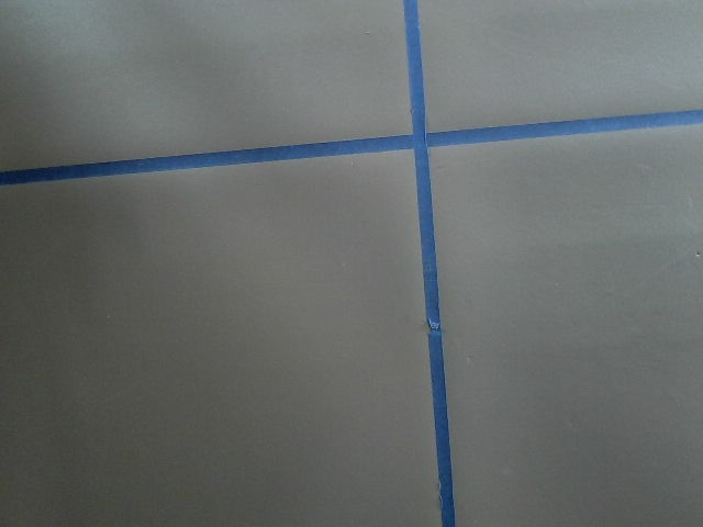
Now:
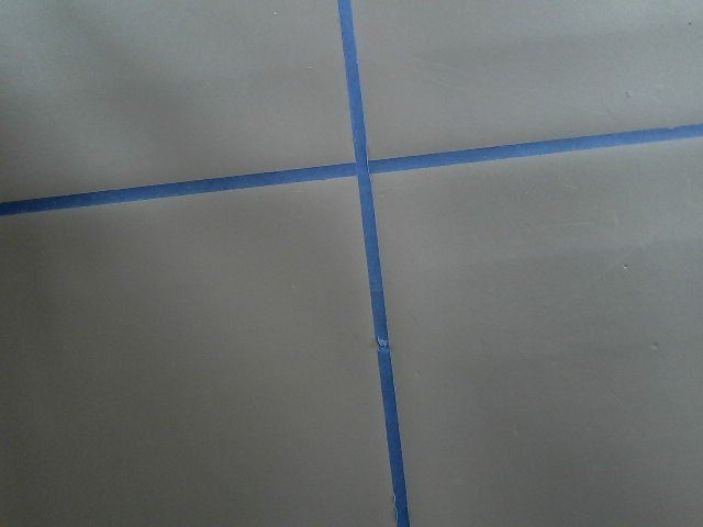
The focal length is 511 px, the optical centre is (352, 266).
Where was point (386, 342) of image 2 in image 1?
[437, 324]
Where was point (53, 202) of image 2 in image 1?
[99, 168]
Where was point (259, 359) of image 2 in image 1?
[305, 337]
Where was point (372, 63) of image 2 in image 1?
[435, 28]
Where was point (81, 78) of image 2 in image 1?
[130, 39]
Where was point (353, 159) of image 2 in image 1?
[410, 131]
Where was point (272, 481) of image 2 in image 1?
[315, 461]
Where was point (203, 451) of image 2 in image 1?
[245, 428]
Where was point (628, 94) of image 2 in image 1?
out of view
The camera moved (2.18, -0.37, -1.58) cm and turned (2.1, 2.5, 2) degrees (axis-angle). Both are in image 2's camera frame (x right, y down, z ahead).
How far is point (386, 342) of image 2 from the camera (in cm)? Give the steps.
Same point in image 1: (437, 324)
Lens distortion: small
With the camera's turn undone = (437, 324) rotated by (-2.1, -2.5, -2) degrees = (417, 340)
Disparity in x = 417 − 386 = 31 px
Pixels from centre = 417 − 352 = 65 px
Depth = (focal length × move right − pixels from centre × move ahead) ÷ disparity = (511 × 2.18 − 65 × (-1.58)) ÷ 31 = (1113.98 − (-102.7)) ÷ 31 = 1216.68 ÷ 31 = 39.2 cm
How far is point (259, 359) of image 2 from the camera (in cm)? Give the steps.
Same point in image 1: (305, 337)
Lens distortion: small
With the camera's turn undone = (305, 337) rotated by (-2.1, -2.5, -2) degrees = (285, 359)
Disparity in x = 285 − 259 = 26 px
Pixels from centre = 285 − 352 = -67 px
Depth = (focal length × move right − pixels from centre × move ahead) ÷ disparity = (511 × 2.18 − (-67) × (-1.58)) ÷ 26 = (1113.98 − 105.86) ÷ 26 = 1008.12 ÷ 26 = 38.8 cm
